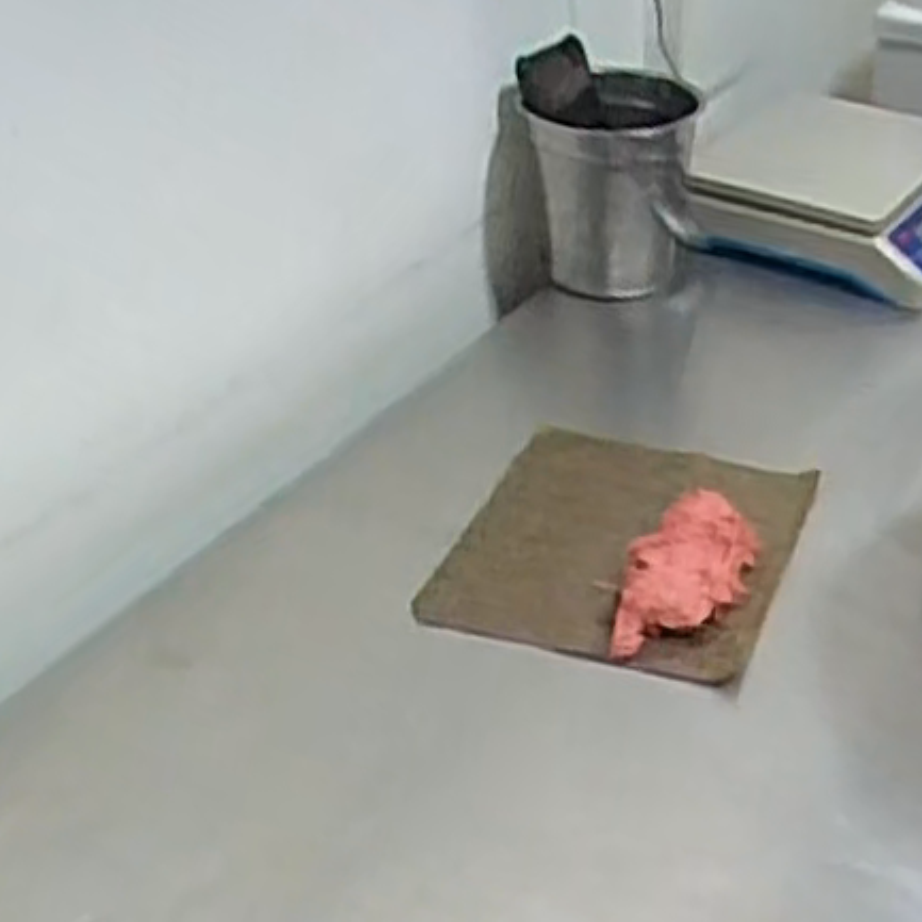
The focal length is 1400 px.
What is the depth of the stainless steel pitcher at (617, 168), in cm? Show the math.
Edges: (571, 34), (619, 302)
Real span: about 20.1 cm
Span in the image = sqrt((619 - 571)^2 + (302 - 34)^2) = 272 px
Distance from the camera = focal length * real span / span in the image = 1400 * 20.1 / 272 = 103.5 cm
